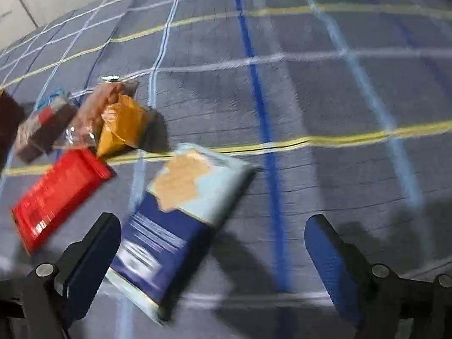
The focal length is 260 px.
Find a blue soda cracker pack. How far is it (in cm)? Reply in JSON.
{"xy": [166, 238], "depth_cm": 15.4}
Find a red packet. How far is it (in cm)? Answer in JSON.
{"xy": [77, 174], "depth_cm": 20.8}
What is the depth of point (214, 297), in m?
0.142
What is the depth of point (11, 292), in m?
0.056
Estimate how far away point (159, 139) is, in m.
0.224
